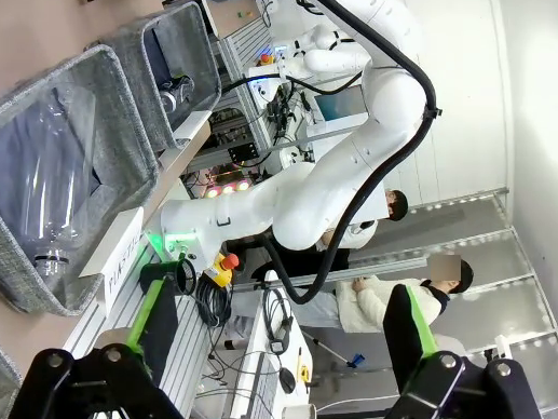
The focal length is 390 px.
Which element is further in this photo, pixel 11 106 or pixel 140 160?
pixel 140 160

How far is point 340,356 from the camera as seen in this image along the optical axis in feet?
9.23

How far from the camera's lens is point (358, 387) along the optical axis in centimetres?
265.0

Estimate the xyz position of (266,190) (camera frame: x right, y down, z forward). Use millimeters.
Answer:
(-29, -43, 885)

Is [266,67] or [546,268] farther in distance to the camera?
[546,268]

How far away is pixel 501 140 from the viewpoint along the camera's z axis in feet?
11.32

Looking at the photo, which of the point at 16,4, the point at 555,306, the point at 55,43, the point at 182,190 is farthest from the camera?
the point at 555,306

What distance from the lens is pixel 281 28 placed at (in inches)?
109.00

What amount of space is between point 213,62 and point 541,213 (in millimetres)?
3481

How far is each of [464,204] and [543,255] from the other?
1095mm

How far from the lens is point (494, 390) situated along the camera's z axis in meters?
0.09

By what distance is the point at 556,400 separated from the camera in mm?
2360

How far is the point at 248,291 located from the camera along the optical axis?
4.031 ft

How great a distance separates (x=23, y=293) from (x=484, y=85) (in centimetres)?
378.7

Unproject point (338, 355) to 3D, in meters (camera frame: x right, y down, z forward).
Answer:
(0.461, 1.115, 2.831)

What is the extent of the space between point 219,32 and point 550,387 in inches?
138.88

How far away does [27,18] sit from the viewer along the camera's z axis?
0.42 meters

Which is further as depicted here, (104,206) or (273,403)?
(273,403)

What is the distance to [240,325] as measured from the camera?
3.934 ft

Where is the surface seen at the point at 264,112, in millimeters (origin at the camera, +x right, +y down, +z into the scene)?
(-69, -491, 1948)

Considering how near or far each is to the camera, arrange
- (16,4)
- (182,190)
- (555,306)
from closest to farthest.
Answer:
(16,4) → (182,190) → (555,306)

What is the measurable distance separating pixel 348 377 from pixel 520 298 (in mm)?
1838

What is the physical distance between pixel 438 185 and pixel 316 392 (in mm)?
2346
